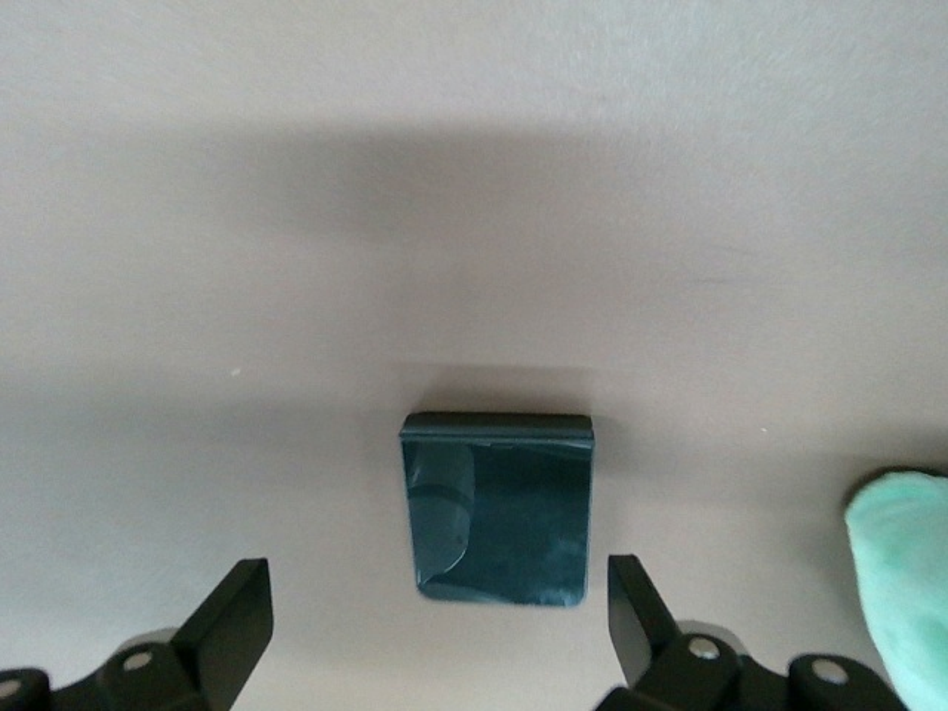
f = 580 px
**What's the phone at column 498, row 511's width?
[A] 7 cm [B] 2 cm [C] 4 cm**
A

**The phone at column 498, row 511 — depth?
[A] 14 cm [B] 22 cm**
B

